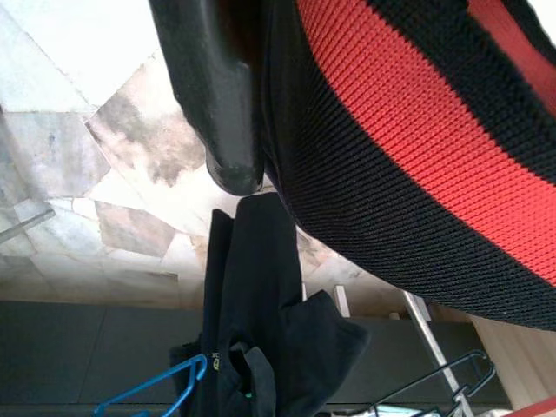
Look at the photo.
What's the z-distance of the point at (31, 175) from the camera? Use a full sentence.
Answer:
In camera coordinates, the point at (31, 175) has a depth of 105.4 cm.
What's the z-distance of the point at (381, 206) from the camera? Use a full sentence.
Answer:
In camera coordinates, the point at (381, 206) has a depth of 6.2 cm.
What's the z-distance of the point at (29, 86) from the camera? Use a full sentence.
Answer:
In camera coordinates, the point at (29, 86) has a depth of 86.3 cm.
